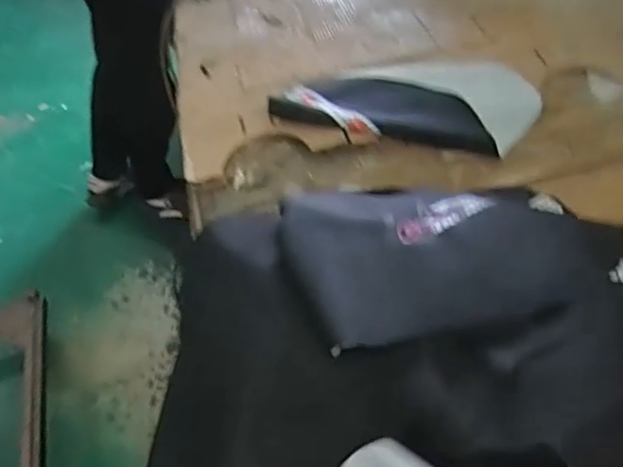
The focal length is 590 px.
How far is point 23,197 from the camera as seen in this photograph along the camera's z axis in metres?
2.400

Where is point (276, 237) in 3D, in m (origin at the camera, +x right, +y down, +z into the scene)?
(-0.035, 0.004, 0.594)

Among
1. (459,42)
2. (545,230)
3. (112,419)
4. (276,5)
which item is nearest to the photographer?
(545,230)

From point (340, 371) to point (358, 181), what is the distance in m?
0.372

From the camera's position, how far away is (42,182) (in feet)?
7.977

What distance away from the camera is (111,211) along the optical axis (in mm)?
1893

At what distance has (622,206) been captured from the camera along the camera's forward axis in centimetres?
72.0

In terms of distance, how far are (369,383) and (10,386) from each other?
1235 mm

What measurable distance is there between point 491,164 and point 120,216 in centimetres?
139.1

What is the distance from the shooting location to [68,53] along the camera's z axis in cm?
237.2

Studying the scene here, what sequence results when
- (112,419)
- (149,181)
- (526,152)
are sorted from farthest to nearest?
(149,181) > (112,419) > (526,152)

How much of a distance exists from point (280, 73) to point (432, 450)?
0.688 metres

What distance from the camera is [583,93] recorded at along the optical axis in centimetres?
83.8

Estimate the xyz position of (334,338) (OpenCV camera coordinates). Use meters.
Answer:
(0.020, 0.090, 0.499)

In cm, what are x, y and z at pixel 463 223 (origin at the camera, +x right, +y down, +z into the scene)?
(15.1, -1.0, 57.0)

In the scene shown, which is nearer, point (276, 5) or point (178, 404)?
point (178, 404)

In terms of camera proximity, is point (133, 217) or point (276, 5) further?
point (133, 217)

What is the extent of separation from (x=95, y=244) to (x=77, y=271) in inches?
4.07

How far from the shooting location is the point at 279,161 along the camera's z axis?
833mm

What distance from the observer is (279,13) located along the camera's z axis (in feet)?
3.662

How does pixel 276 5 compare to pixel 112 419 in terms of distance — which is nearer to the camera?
pixel 276 5

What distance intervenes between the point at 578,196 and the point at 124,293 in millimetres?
1285

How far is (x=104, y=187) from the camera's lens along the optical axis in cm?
188.5
